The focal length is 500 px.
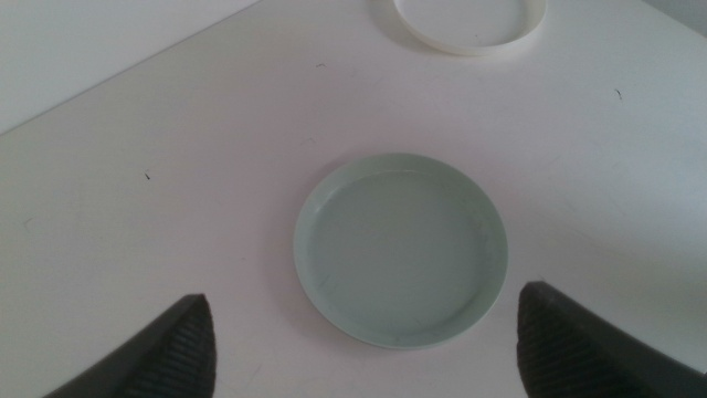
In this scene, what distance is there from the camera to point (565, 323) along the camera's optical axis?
96 mm

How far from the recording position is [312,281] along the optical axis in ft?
1.466

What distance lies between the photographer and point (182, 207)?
1.632 feet

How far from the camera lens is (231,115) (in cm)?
56.6

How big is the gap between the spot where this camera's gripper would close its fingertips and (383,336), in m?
0.309

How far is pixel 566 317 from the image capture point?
0.097 m

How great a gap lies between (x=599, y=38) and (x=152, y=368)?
2.251 ft

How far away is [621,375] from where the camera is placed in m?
0.078

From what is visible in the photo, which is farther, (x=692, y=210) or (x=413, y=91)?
(x=413, y=91)

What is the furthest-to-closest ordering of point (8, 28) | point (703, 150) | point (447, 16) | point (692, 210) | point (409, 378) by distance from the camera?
1. point (447, 16)
2. point (703, 150)
3. point (692, 210)
4. point (8, 28)
5. point (409, 378)

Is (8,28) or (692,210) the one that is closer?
(8,28)

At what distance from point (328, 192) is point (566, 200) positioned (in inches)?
9.26

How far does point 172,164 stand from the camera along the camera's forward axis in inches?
20.69

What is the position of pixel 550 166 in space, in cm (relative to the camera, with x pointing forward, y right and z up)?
(51.9, 20.4, 3.4)

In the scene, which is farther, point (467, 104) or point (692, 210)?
point (467, 104)

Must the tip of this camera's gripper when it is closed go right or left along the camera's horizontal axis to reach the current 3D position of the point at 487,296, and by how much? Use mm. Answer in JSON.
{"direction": "right", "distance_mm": 111}

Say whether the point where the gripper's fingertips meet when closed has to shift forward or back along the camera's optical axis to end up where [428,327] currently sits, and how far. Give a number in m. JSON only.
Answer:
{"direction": "forward", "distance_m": 0.303}

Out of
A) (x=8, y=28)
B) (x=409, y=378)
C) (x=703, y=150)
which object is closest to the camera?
(x=409, y=378)

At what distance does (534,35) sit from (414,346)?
1.446 feet

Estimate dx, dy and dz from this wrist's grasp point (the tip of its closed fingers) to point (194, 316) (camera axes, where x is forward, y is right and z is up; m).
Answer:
(-0.014, -0.037, 0.006)

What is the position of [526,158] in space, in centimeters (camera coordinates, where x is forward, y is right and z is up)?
(52.6, 18.2, 4.3)

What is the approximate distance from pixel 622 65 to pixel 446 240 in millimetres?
335

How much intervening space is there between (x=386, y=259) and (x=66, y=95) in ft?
1.272

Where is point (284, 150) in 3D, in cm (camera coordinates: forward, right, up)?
(54.0, -7.4, 5.2)

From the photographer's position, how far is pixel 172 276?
0.457 m

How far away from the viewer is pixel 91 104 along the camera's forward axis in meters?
0.557

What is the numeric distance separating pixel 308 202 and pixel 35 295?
0.840 feet
